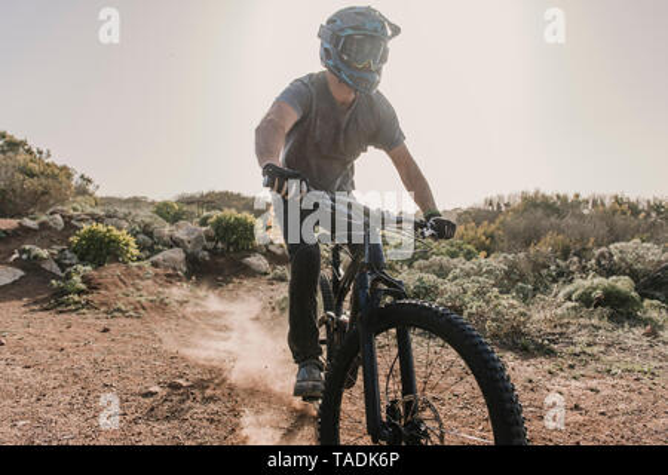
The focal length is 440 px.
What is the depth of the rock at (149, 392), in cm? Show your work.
Edge pixels: (140, 394), (161, 389)
Real size ≈ 18.7 cm
Size in the image = √((161 − 140)² + (394 − 389)²) = 22 px
Depth = focal length × real size / size in the image = 440 × 18.7 / 22 = 374.0 cm
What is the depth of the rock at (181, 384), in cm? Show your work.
Edge pixels: (167, 384), (192, 384)
Real size ≈ 22.4 cm
Size in the image = 192 − 167 = 25 px
Depth = focal length × real size / size in the image = 440 × 22.4 / 25 = 394.2 cm
